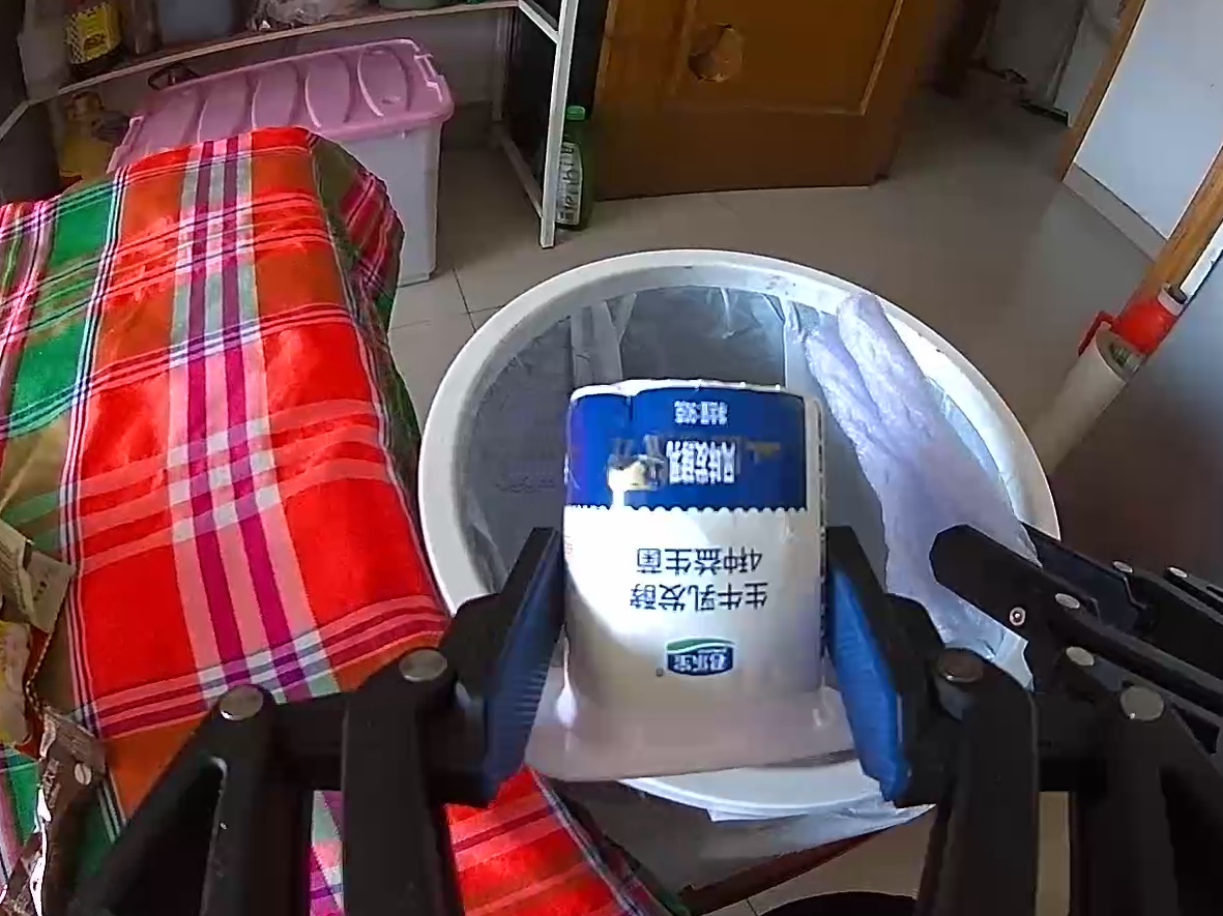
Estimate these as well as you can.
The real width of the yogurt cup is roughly 4.3cm.
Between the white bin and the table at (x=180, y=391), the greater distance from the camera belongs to the white bin.
